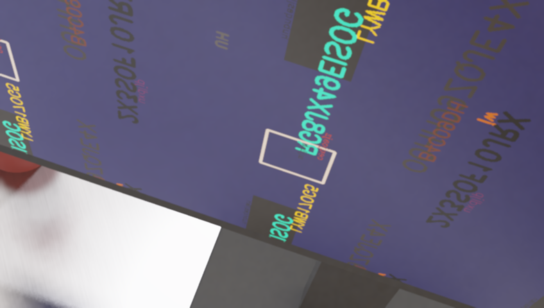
Question: Is the spot at pixel (343, 8) nearer to the point the photo was taken from than the spot at pixel (534, 246)? (yes/no)
Answer: Yes.

Question: the depth at the spot at pixel (355, 307)? Round it.
Answer: 52 cm.

Question: Is it more than 100 cm from the camera to the spot at pixel (11, 167)? (yes/no)
Answer: No.

Question: In this photo, does the spot at pixel (303, 191) lie less than 20 cm from the point the shot was taken from? (yes/no)
Answer: No.

Question: Which one is farther, camera-wise: the spot at pixel (204, 290) or the spot at pixel (300, 248)?
Answer: The spot at pixel (204, 290).

Question: What's the spatial distance between the spot at pixel (11, 167) and the spot at pixel (303, 191)? Round it.
Answer: 32 cm.

